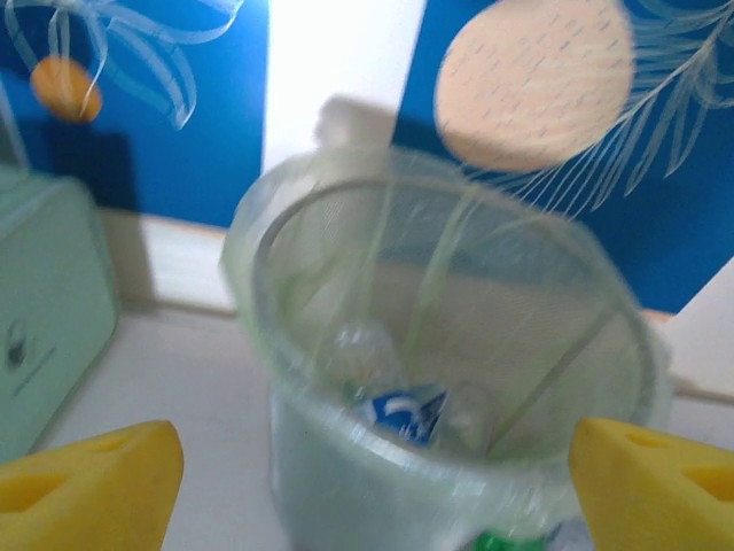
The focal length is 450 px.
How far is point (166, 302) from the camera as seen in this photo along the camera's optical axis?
60.2cm

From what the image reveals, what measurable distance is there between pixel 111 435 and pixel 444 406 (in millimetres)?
396

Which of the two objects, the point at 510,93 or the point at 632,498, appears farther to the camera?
the point at 510,93

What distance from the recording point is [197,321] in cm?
58.5

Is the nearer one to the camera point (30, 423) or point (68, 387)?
point (30, 423)

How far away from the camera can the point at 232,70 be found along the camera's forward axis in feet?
1.327

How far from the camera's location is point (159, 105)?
42.8 centimetres

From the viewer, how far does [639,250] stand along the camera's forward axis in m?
0.513

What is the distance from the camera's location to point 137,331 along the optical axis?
0.555 meters

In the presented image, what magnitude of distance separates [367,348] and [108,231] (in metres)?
0.360

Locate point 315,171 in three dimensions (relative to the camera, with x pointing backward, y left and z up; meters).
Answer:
(-0.347, 0.040, 0.079)

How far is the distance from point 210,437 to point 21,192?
28.7 centimetres

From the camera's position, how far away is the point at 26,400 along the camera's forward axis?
1.284ft

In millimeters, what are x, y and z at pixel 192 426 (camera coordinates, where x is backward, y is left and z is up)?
(-478, 187, -162)

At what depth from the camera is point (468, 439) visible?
1.352 feet

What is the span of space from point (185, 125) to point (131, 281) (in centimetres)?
24.6

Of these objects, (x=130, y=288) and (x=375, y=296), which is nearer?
(x=375, y=296)
